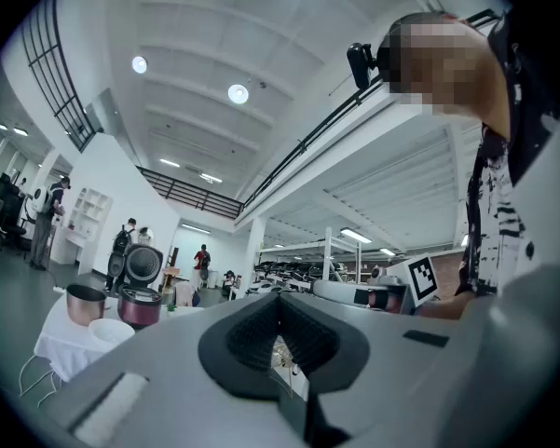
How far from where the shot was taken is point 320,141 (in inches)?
63.05

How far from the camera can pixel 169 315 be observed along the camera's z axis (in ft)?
2.595

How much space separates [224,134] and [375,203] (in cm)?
610.7

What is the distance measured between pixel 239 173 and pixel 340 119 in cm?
673.4

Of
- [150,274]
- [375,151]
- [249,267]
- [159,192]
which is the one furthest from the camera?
[159,192]

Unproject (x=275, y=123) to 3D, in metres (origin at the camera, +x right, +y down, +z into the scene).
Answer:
(-0.150, -3.875, 4.745)

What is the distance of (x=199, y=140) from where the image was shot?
5.527 meters

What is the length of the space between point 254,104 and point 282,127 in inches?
51.41

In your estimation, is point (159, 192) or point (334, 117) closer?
point (334, 117)

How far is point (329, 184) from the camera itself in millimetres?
1810

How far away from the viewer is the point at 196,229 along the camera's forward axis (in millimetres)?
5303

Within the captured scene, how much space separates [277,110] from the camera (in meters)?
4.210

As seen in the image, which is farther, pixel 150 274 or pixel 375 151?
pixel 375 151

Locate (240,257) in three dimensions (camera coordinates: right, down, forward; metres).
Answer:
(-1.801, 1.557, 6.272)

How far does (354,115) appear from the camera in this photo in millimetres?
1190

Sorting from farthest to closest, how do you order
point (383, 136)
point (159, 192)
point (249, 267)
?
point (159, 192) → point (249, 267) → point (383, 136)

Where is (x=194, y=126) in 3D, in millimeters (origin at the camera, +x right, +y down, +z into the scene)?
(-3685, -4279, 4791)

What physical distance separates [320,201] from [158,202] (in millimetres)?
3830

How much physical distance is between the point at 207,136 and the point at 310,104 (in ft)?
15.282

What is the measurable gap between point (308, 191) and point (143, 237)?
12.546 ft

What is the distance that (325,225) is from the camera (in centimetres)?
384.4

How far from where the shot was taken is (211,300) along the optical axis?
3940 mm

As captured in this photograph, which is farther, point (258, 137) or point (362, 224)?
point (258, 137)
